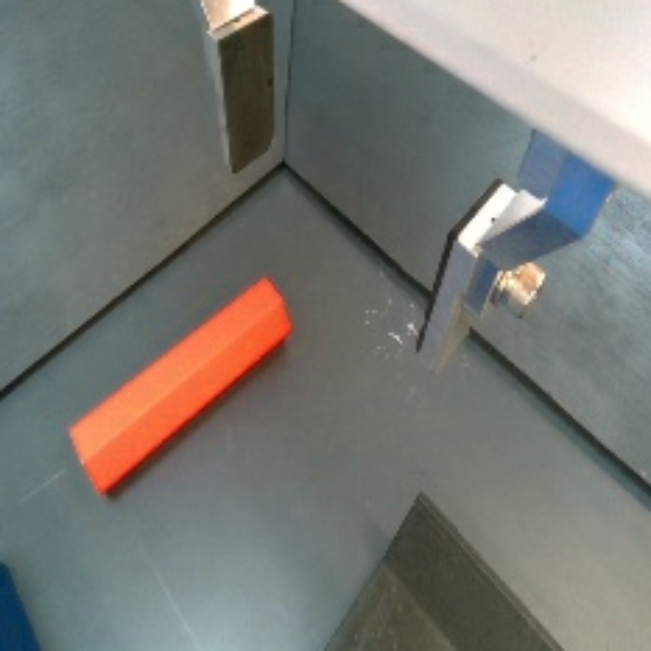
### Need depth of point <535, 331> from the camera. In m, please. Return JSON.
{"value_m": 0.322}

### Need the farther of point <638, 233> and point <135, 37> from the camera. Return JSON.
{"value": "point <135, 37>"}

### Find the real distance, not the image one, between point <395, 202> and point <456, 210>. In m, please. Return JSON.
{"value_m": 0.051}

### which of point <40, 635> and point <456, 210> does the camera see from farther away
Return JSON.
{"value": "point <456, 210>"}

### depth of point <34, 375>
In m, please. Return JSON.
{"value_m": 0.317}

### What's the camera depth reading for point <395, 202> (m)? Return JSON.
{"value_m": 0.372}

